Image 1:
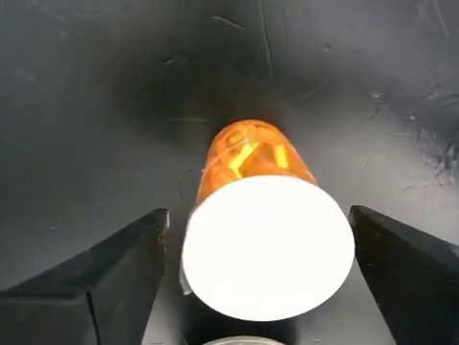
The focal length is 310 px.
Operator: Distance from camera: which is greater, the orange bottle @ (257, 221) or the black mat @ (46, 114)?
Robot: the black mat
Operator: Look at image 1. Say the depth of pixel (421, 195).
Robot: approximately 16.2 centimeters
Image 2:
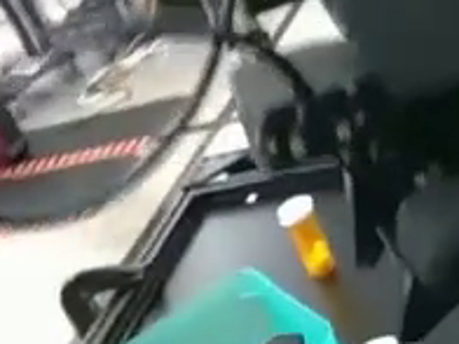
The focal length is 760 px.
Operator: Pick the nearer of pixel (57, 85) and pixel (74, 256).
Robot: pixel (74, 256)
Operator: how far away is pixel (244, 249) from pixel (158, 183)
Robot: approximately 230.3 centimeters
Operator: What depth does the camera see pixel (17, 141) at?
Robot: approximately 374.6 centimeters
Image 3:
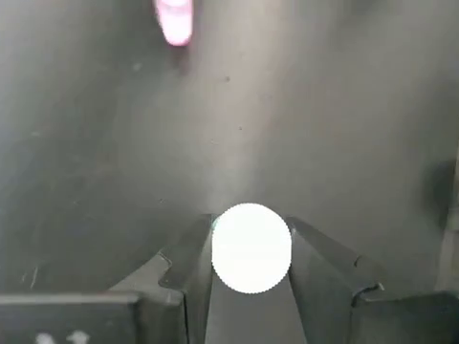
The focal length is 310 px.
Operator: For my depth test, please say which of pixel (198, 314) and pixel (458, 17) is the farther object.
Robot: pixel (458, 17)
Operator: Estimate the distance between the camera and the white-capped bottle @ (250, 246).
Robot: approximately 9.4 centimeters
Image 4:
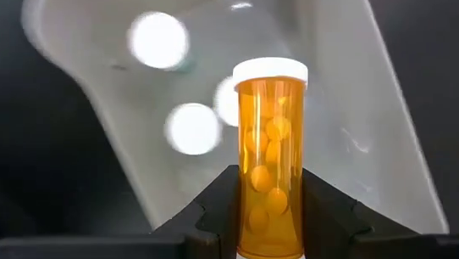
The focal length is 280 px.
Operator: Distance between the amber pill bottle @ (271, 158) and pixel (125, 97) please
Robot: approximately 14.0 centimeters
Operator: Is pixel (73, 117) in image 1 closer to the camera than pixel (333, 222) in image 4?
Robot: nope
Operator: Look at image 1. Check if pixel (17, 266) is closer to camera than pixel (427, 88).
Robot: nope
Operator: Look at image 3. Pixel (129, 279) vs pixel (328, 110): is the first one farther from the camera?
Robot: nope
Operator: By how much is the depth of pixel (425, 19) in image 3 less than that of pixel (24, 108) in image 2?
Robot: 410.5 centimeters
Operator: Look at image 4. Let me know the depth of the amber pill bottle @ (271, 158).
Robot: approximately 8.7 centimeters
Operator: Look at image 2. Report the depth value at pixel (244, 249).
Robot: approximately 67.8 centimeters
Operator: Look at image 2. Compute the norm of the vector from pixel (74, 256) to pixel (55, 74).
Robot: approximately 187.5 centimeters
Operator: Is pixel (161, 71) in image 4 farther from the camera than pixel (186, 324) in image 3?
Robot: yep
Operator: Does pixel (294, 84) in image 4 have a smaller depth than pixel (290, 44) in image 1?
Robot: yep
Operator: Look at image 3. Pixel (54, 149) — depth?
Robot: approximately 22.8 centimeters
